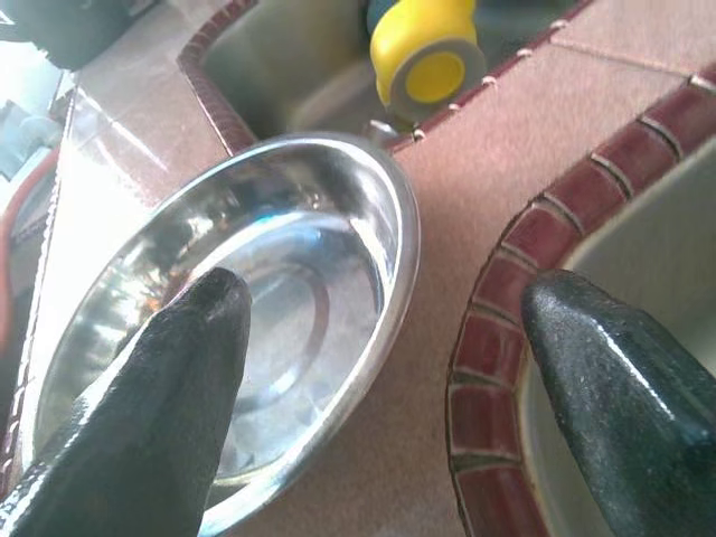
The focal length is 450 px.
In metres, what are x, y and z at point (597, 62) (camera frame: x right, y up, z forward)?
(0.090, 0.075, 0.167)

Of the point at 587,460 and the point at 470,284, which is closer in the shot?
the point at 587,460

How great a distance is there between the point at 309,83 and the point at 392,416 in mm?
511

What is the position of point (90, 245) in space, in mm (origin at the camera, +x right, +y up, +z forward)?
(-167, 10, 280)

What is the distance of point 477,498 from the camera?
0.10 m

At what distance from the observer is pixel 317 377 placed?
143 millimetres

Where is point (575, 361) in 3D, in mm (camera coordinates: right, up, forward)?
(39, -18, 79)

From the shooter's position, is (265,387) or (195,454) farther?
(265,387)

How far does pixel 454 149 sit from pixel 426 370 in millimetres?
91

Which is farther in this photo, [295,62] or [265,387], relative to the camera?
[295,62]

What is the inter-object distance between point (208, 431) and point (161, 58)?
1.704ft

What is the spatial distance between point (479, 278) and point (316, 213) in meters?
0.07

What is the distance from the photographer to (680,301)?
18.0cm

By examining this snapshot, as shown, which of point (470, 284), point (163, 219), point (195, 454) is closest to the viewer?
point (195, 454)

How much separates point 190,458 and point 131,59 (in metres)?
0.63

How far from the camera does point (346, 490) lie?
11.3 cm

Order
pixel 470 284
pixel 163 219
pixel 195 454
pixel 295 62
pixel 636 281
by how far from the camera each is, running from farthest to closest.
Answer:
1. pixel 295 62
2. pixel 163 219
3. pixel 636 281
4. pixel 470 284
5. pixel 195 454

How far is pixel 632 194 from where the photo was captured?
0.14m

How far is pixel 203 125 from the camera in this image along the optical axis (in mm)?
313

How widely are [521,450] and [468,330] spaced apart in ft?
0.11

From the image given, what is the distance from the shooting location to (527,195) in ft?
0.47

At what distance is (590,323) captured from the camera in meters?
0.08

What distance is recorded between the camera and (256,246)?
18.6 cm
